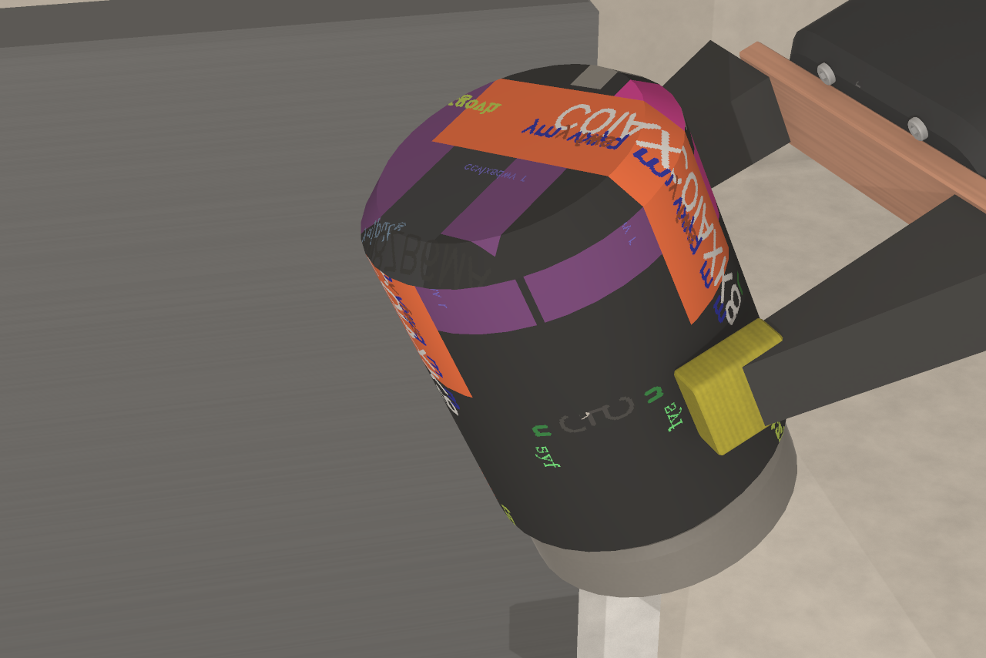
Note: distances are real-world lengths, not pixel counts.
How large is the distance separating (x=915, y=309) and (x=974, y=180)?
3.3 centimetres

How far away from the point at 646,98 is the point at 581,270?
0.041 m

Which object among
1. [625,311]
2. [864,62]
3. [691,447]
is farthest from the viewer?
[864,62]

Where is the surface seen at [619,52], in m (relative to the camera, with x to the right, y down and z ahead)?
(0.222, -0.484, 3.107)

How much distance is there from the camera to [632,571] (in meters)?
0.373

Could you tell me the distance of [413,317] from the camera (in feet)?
1.121

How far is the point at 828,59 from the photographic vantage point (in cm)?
38.8

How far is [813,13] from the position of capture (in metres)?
3.138

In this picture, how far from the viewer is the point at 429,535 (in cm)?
104.2

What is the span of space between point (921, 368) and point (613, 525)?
6.9 cm

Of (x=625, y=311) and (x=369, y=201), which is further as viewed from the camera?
(x=369, y=201)

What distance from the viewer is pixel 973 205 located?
34.3 cm

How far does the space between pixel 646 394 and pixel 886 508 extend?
6.781ft

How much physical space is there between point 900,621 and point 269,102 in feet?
4.810

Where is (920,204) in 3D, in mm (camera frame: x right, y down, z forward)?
(88, -26, 366)

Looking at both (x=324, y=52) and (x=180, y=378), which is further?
(x=180, y=378)

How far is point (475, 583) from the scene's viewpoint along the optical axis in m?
1.068

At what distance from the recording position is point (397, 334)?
969 mm

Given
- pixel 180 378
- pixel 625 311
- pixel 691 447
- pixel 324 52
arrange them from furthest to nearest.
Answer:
pixel 180 378 > pixel 324 52 > pixel 691 447 > pixel 625 311

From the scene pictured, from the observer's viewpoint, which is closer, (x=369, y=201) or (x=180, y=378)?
(x=369, y=201)

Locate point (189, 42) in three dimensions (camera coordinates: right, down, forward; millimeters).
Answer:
(-147, -139, 861)

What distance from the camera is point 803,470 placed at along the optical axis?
2.414 m

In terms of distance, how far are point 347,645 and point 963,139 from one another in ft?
2.543
